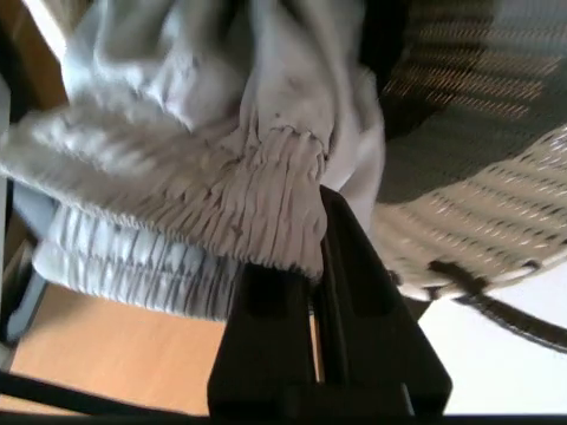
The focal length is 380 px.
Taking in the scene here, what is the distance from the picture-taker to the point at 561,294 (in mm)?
644

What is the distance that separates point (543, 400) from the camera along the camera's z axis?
1.995 ft

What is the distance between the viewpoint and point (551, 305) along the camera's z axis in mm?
651

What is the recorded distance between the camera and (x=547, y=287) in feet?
2.18

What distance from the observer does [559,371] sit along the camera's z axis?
0.61 metres

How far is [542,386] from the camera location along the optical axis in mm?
617
